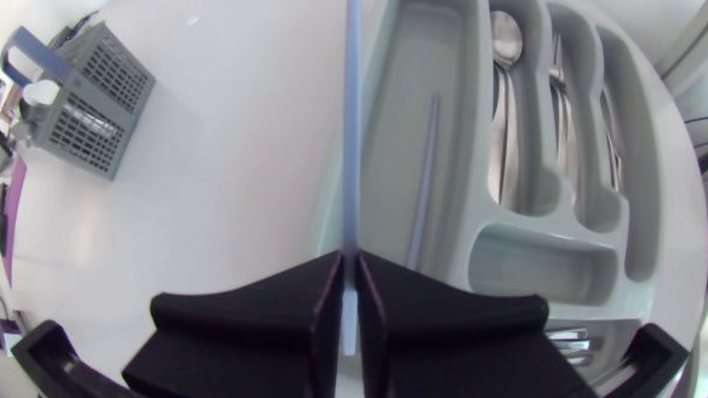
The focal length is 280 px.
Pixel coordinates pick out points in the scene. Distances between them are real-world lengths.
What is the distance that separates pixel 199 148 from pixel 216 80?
3.11 inches

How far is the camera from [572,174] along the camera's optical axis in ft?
0.590

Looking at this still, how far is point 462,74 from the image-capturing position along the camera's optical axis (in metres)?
0.205

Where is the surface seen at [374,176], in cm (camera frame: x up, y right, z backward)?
(1.6, 1.4, -19.9)

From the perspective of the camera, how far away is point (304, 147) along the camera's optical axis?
21.2 cm

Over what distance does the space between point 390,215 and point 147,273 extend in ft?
0.749

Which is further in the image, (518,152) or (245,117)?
(245,117)

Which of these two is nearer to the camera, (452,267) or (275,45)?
(452,267)

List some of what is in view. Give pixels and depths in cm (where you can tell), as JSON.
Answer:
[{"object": "thin light-blue stick", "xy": [350, 114]}, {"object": "grey plastic drawer tray", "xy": [438, 40], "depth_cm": 22.4}]

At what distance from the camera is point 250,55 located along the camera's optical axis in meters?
0.246

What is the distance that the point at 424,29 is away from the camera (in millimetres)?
228

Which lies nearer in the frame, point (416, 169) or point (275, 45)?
point (416, 169)

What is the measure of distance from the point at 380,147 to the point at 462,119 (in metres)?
0.065

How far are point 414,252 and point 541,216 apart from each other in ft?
0.286

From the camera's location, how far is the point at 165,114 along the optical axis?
9.51 inches

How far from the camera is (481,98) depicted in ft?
0.500

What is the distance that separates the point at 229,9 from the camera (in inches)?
10.93

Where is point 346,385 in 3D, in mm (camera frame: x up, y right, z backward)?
(-133, -6, -164)
